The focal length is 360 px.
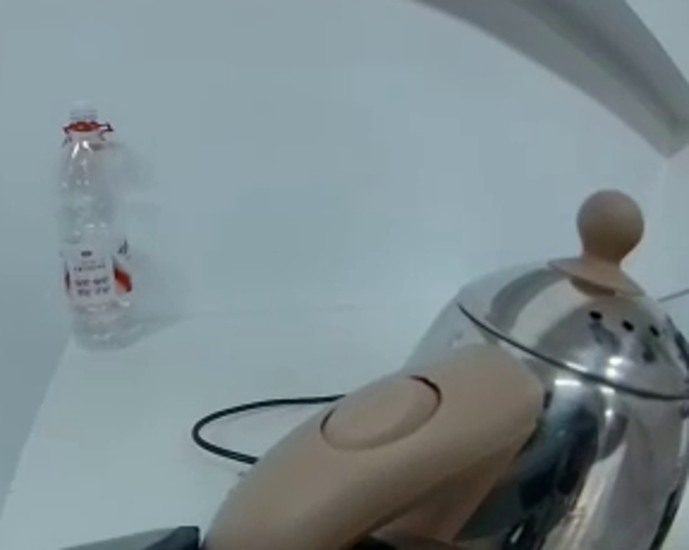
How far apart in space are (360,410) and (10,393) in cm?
62.5

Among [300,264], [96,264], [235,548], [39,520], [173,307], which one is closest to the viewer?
[235,548]

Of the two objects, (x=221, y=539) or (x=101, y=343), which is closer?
(x=221, y=539)

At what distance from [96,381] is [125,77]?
398 millimetres

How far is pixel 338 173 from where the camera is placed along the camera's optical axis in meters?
0.597

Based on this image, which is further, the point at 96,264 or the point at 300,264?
the point at 300,264

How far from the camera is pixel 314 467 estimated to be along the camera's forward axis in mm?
75

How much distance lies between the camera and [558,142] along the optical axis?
32.85 inches

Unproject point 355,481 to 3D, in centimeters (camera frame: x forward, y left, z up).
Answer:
(7.2, -0.4, -4.5)

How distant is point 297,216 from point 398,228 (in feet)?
0.638

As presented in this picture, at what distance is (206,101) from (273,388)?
0.401m

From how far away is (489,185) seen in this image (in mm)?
759

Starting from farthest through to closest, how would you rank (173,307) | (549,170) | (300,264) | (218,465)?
1. (549,170)
2. (300,264)
3. (173,307)
4. (218,465)

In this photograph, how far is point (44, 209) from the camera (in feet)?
1.294

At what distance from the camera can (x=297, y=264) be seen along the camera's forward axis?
0.600 metres

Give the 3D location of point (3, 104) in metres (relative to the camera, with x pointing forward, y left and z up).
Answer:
(0.341, 0.418, 0.255)

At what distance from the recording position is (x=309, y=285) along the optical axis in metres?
0.619

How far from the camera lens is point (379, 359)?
496 millimetres

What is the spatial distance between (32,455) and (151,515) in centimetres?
13.6

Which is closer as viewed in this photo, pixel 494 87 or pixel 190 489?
pixel 190 489

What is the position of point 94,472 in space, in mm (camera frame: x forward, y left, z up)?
(215, 199, -153)

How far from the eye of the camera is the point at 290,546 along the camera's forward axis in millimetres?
63

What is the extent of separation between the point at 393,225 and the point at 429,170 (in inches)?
4.84
